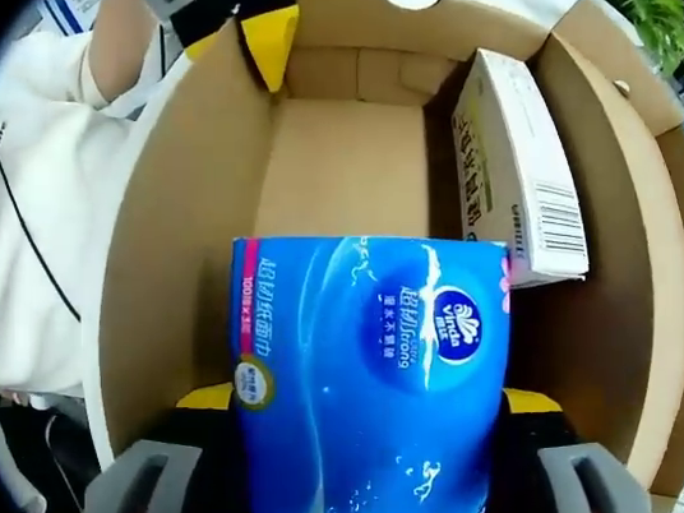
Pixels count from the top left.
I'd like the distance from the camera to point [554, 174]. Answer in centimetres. Depth: 7.4 centimetres.
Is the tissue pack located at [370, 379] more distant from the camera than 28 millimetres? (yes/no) yes
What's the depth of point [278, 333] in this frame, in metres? 0.071 metres, roughly.
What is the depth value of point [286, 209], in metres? Roughly 0.145 metres.
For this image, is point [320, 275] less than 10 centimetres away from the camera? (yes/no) yes
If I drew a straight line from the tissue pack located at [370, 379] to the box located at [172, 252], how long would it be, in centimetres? They're about 7.5 centimetres apart.
